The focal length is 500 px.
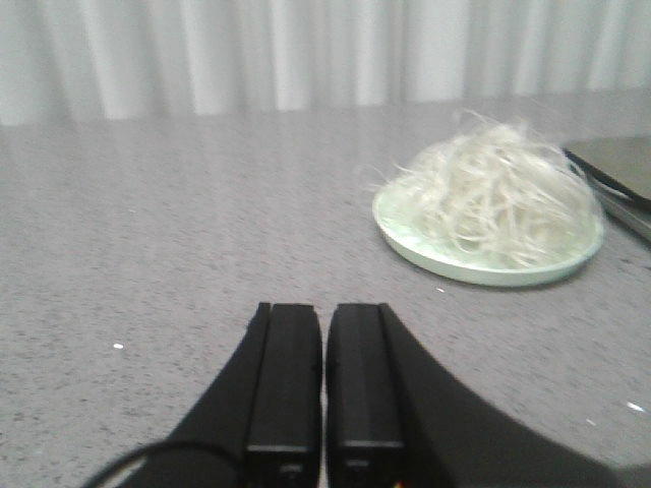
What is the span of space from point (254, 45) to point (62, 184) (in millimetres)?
349

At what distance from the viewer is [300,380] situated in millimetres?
87

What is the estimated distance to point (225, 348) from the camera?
32.1 centimetres

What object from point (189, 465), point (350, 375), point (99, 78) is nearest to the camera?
point (189, 465)

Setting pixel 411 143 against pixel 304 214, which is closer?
pixel 304 214

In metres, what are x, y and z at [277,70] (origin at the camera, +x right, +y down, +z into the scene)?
(-0.075, -0.231, 0.767)

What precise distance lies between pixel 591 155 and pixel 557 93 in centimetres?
39.3

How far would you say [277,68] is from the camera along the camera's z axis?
30.13 inches

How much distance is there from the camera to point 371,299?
1.188 ft

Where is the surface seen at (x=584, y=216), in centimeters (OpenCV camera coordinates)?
(20.1, -0.4, 39.2)

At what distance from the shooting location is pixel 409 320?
34.0cm

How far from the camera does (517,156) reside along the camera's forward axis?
1.248 ft

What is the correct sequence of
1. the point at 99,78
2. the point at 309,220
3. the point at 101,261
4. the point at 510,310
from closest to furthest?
the point at 510,310, the point at 101,261, the point at 309,220, the point at 99,78

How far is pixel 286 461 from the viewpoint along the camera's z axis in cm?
7.2

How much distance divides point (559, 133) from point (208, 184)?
0.460 m

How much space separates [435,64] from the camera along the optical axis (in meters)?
0.799

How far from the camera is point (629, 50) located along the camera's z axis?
2.766ft

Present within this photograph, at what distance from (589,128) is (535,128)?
70 millimetres

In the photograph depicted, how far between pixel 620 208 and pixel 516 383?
225mm

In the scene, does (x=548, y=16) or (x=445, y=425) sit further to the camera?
(x=548, y=16)

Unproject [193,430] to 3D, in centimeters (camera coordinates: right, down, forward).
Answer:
(-1.9, 3.0, 7.1)

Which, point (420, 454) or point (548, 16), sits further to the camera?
point (548, 16)

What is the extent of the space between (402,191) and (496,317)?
161mm
